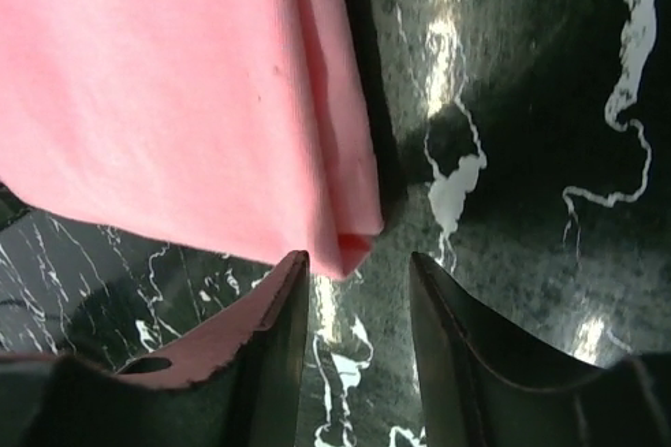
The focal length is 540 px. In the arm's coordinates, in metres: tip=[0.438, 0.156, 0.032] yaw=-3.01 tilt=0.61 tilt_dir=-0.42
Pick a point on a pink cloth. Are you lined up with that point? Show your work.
Pink cloth: pixel (137, 41)
Where the gripper would land if lowered vertically: (392, 223)
Offset right in the image ≈ -0.069 m
Offset up in the image ≈ 0.053 m
Image right, in the arm's axes = (cos(yaw), sin(yaw)) = (cos(-3.01), sin(-3.01)) = (-0.991, -0.131)
Image up, in the arm's axes = (-sin(yaw), cos(yaw)) = (0.131, -0.991)
Move = offset right * image right + offset up * image up = -0.069 * (-0.991, -0.131) + 0.053 * (0.131, -0.991) = (0.075, -0.043) m
Goal = tip + move = (0.438, 0.156) + (0.075, -0.043) = (0.513, 0.113) m
Length of the move = sqrt(0.075^2 + (-0.043)^2) = 0.086 m
Lined up (within 0.02 m)? 0.086 >= 0.02, so no
